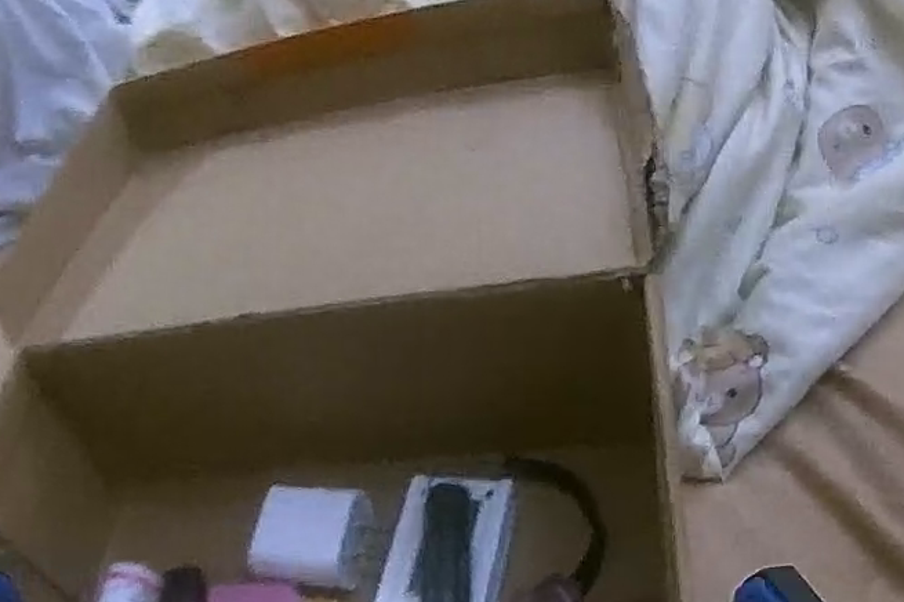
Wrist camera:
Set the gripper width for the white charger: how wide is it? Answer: ~4.9 cm
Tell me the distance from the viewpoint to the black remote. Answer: ~30.6 cm
